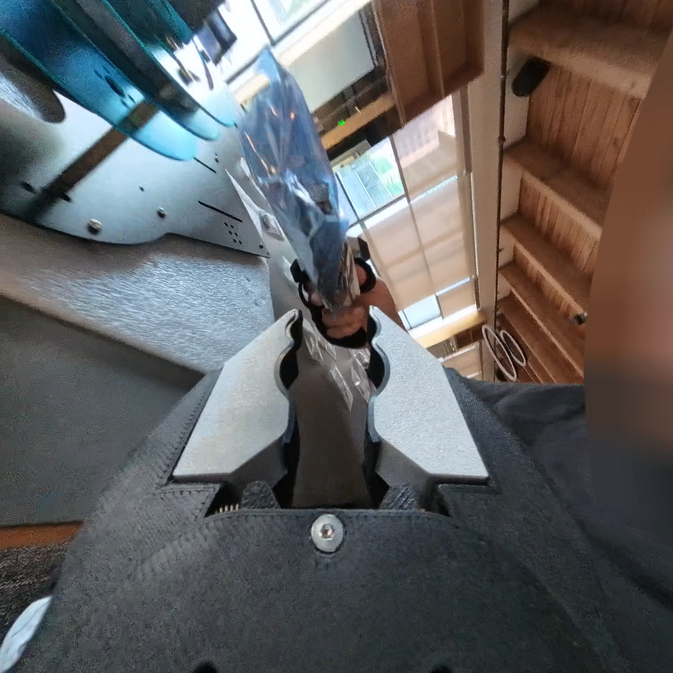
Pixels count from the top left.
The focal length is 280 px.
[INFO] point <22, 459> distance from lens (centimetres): 8.3
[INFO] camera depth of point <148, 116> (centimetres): 11.4
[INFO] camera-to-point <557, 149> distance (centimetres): 316.2
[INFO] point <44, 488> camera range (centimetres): 8.4
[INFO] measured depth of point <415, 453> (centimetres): 6.7
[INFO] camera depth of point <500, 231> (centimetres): 464.7
